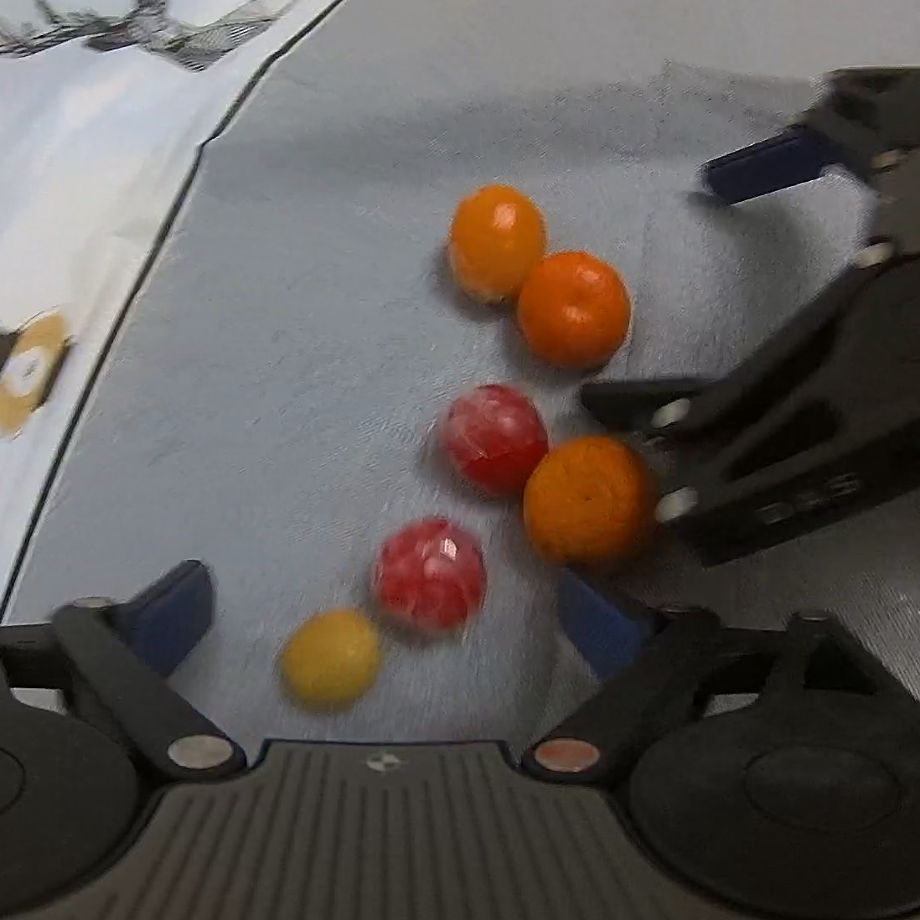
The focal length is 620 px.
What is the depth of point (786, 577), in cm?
14.2
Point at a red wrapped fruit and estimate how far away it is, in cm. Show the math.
Location: (492, 438)
Opposite edges: (464, 483), (521, 392)
Apparent size = √((521 - 464)² + (483 - 392)²) = 107 px
Actual size ≈ 3.0 cm
Depth = focal length · actual size / apparent size = 620 · 3.0 / 107 = 17.4 cm
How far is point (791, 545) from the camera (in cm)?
14.5
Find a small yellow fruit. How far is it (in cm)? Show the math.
Location: (331, 656)
Opposite edges: (297, 628), (365, 693)
Apparent size = √((365 - 297)² + (693 - 628)²) = 94 px
Actual size ≈ 2.5 cm
Depth = focal length · actual size / apparent size = 620 · 2.5 / 94 = 16.5 cm
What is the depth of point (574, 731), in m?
0.065
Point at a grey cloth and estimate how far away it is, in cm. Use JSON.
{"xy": [281, 279], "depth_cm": 23.1}
